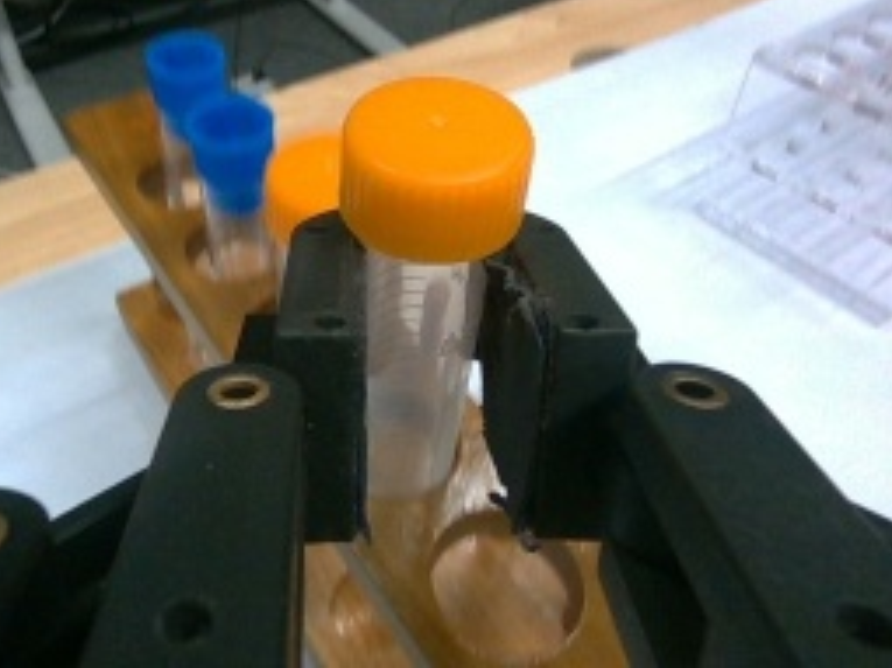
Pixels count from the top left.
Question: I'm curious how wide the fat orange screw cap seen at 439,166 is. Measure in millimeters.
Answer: 18 mm

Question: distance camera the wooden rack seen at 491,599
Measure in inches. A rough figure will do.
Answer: 4 in

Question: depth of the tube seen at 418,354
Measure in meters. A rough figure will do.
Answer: 0.09 m

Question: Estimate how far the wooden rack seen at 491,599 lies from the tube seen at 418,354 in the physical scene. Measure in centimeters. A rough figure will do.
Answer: 5 cm

